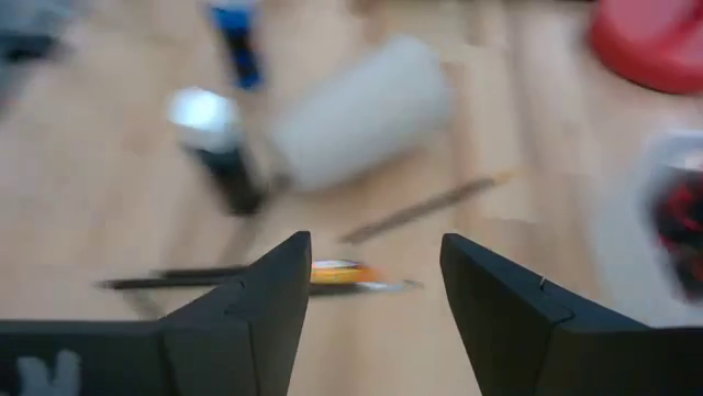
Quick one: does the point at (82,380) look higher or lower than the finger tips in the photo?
lower

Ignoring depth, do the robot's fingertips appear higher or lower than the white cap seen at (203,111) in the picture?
lower

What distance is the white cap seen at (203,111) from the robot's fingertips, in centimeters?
13.6

